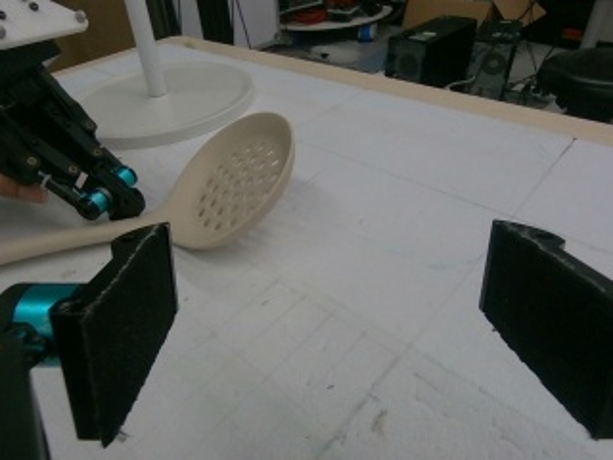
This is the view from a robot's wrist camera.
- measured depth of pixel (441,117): 0.383m.
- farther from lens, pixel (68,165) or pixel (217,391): Pixel (68,165).
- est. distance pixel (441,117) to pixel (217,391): 0.309m.
